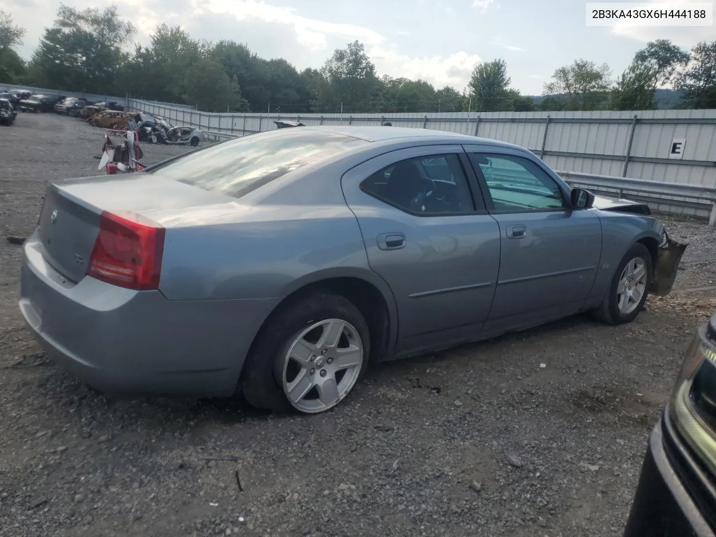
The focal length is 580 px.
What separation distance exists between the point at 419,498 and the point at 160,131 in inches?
1225

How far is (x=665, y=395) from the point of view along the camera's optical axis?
375 centimetres

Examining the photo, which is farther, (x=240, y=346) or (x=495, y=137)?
(x=495, y=137)

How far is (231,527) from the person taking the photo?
2276mm

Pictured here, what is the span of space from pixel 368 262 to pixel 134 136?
21.4ft

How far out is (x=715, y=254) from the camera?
8633 mm

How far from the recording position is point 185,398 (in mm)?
3187

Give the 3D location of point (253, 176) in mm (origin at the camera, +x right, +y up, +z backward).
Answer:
(-585, 513, -3233)

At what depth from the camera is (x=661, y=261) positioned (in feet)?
17.5

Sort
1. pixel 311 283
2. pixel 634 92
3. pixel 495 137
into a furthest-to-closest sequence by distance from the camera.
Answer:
pixel 634 92 > pixel 495 137 > pixel 311 283

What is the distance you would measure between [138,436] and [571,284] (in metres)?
3.19

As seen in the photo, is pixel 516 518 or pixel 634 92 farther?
pixel 634 92

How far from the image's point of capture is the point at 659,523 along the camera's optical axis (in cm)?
149

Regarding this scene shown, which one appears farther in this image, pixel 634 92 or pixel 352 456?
pixel 634 92

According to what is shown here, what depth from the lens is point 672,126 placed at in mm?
14217

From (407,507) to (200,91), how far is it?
223ft

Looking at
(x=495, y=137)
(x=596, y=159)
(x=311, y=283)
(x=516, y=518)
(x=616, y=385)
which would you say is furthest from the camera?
(x=495, y=137)

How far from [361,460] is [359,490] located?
23 cm

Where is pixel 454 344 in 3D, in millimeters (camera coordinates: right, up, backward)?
(642, -504, -3840)

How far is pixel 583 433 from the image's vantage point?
3200 mm

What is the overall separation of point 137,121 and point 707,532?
33.8 m

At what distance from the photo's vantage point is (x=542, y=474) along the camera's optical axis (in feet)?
9.13

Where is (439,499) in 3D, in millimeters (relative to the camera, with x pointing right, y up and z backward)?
(359, -1014, -2545)
